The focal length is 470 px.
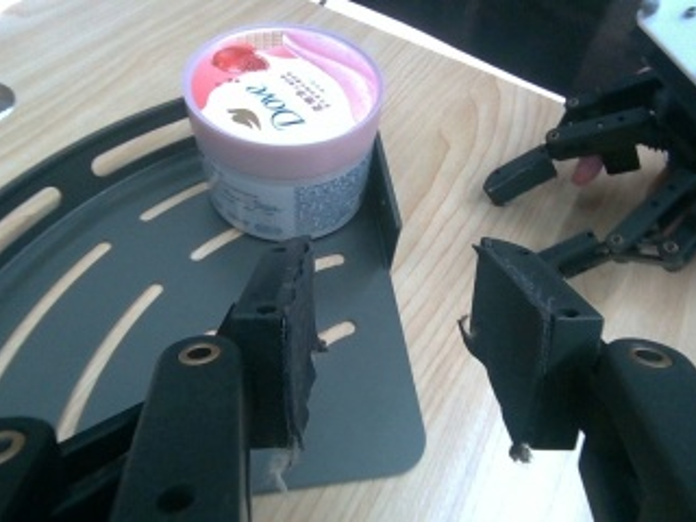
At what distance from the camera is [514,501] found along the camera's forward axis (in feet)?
0.641

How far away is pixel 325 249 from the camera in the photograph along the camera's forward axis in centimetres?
26.0

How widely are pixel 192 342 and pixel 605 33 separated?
48.58 inches

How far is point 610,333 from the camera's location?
0.805 feet

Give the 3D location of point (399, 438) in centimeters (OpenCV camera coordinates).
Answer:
(2.2, 7.7, 20.5)

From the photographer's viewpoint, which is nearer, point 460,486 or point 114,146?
point 460,486

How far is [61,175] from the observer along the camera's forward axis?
9.41 inches

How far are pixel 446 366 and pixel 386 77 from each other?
22.9 centimetres

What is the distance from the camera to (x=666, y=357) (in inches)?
2.70

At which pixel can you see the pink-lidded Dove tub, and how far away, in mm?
(283, 131), 207 mm

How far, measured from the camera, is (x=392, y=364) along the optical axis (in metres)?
0.224

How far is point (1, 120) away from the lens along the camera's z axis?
298 millimetres

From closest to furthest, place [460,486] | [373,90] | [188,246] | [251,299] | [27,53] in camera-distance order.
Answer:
[251,299] → [460,486] → [373,90] → [188,246] → [27,53]

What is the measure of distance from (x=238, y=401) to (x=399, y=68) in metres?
0.348

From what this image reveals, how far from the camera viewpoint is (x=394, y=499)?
7.56 inches

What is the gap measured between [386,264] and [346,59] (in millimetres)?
108

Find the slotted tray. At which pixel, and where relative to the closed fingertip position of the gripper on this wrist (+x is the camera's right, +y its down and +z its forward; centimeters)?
[55,325], offset (-14.9, 2.3, 11.0)

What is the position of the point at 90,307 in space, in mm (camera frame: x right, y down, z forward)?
(-125, 23, 230)

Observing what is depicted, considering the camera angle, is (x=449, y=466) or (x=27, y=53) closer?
(x=449, y=466)
